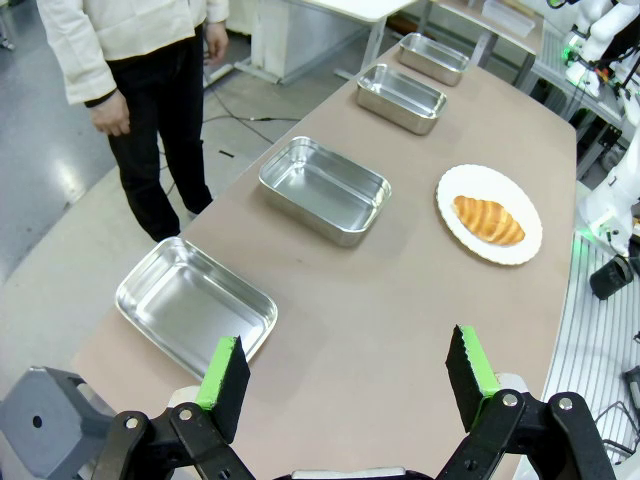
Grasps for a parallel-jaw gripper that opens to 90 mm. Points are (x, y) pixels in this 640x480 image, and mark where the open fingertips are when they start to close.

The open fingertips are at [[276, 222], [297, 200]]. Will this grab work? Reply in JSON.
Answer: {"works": true}

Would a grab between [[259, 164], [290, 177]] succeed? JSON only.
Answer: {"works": true}

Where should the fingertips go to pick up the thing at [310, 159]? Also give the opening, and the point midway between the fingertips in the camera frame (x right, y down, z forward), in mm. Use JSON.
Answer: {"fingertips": [[356, 216], [384, 232]], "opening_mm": 50, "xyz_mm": [77, -32, 553]}

